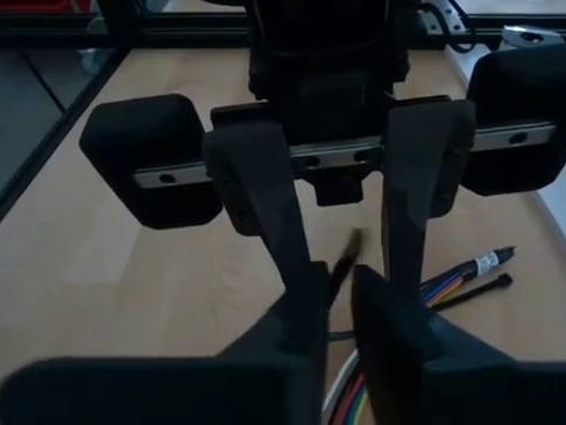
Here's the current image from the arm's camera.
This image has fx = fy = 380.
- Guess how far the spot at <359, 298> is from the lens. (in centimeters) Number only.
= 9.1
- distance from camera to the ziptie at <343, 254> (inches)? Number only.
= 10.8
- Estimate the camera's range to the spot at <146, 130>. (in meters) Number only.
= 0.146
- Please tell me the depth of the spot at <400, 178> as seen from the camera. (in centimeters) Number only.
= 12.7
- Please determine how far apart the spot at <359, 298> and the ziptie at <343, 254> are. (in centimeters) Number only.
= 18.5
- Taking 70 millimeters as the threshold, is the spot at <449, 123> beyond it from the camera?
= Yes
